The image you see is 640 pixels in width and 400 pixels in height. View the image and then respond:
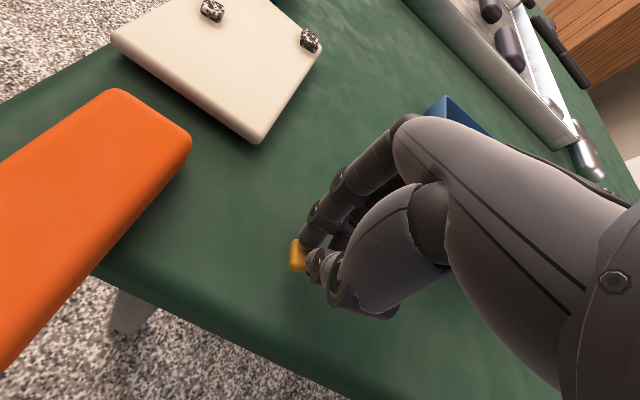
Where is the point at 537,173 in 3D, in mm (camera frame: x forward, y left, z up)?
(69, -49, 6)

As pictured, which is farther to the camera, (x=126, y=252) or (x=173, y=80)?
(x=173, y=80)

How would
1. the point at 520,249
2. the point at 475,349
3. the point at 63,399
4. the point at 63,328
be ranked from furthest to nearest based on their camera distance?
the point at 63,328
the point at 63,399
the point at 475,349
the point at 520,249

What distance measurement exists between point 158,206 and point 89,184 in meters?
0.043

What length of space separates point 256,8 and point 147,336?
89.1cm

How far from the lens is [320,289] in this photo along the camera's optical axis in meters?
0.207

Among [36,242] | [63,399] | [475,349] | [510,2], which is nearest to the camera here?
[36,242]

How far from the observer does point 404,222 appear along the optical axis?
8.6 cm

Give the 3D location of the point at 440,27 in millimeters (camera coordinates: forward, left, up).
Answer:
(580, -229, 327)

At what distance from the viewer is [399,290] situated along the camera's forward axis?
0.316 feet

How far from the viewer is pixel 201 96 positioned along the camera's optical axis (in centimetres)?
20.0

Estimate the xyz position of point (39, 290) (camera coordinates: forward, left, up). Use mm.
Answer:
(109, 100, -32)

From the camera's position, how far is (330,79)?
324 millimetres

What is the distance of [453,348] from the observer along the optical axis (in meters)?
0.252

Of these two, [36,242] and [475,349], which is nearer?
[36,242]

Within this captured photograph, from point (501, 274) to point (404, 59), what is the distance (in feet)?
1.531

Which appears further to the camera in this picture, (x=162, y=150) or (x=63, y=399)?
(x=63, y=399)

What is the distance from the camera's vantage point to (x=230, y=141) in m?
0.218

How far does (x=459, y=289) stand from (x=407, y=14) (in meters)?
0.500

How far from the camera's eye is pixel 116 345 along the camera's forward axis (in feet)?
2.611

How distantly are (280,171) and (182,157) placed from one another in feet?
0.260

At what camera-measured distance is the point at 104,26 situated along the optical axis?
118.1 centimetres

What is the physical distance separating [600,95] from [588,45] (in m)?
1.213
